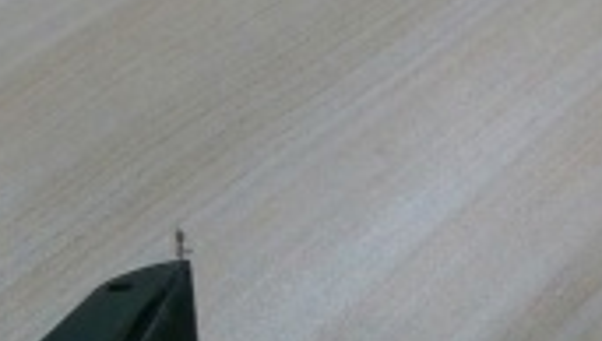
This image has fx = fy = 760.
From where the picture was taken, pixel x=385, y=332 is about 128 mm away.
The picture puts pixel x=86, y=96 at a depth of 157 mm.
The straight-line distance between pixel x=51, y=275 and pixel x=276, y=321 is 40 mm.
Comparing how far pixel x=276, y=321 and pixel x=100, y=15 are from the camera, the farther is pixel x=100, y=15.
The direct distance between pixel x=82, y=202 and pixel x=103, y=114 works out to 20 mm.
